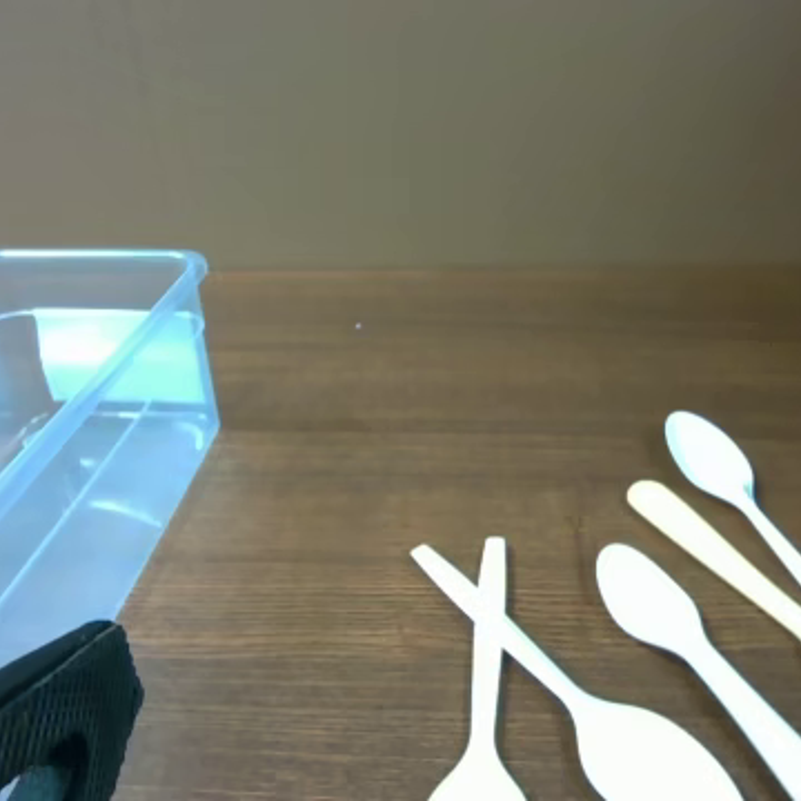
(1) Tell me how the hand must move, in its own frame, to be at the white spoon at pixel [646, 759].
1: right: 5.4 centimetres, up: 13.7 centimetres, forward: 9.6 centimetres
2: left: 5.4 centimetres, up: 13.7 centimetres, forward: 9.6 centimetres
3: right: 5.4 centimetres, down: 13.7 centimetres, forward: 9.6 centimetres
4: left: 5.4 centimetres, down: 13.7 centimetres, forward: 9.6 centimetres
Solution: 3: right: 5.4 centimetres, down: 13.7 centimetres, forward: 9.6 centimetres
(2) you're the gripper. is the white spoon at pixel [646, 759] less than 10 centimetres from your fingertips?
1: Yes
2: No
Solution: 2: No
